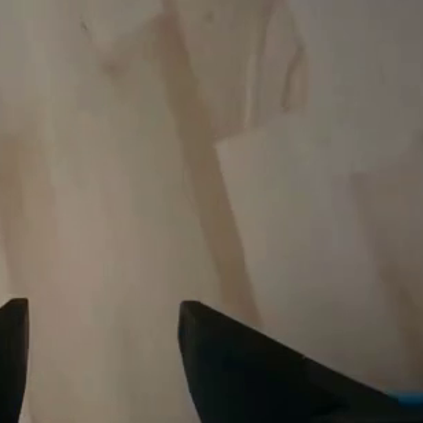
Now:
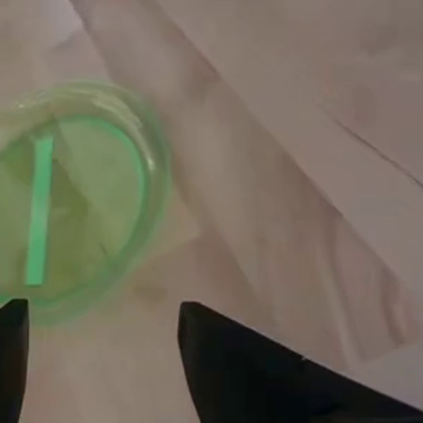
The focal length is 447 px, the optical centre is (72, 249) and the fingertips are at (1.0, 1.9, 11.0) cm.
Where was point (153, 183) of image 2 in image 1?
out of view
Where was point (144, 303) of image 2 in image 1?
[108, 78]
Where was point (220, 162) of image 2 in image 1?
out of view
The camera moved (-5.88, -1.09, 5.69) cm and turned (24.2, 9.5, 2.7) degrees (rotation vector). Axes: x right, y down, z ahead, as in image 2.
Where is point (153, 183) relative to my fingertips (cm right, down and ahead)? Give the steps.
In image 1: out of view, so can't triangulate
Depth by eye ≈ 23.2 cm
Right of the camera = (x - centre x) * depth / focal length = (153 - 72) * 23.2 / 447 = 4.2 cm
Down from the camera = (y - centre y) * depth / focal length = (183 - 249) * 23.2 / 447 = -3.4 cm
Offset = (right, down, depth) - fingertips = (4.2, -3.4, 23.2) - (1.0, 1.9, 11.0) = (3.2, -5.3, 12.2) cm
Between the fingers? no
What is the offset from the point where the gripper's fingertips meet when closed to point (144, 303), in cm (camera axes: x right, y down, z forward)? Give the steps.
In image 1: (108, 78)
Lens distortion: small
Without the rotation = (108, 78) rotated by (-24.2, -9.5, -2.7) degrees = (29, 275)
Parallax in x = 29 - 144 = -115 px
Pixels from centre = 29 - 72 = -43 px
Depth = (focal length * move right - pixels from centre * move ahead) / parallax = (447 * (-5.88) - (-43) * 5.69) / (-115) = (-2628.36 - (-244.67)) / (-115) = -2383.69 / (-115) = 20.7 cm
Right of the camera = (x - centre x) * depth / focal length = (144 - 72) * 20.7 / 447 = 3.3 cm
Down from the camera = (y - centre y) * depth / focal length = (303 - 249) * 20.7 / 447 = 2.5 cm
Offset = (right, down, depth) - fingertips = (3.3, 2.5, 20.7) - (1.0, 1.9, 11.0) = (2.3, 0.6, 9.7) cm
Between the fingers? no
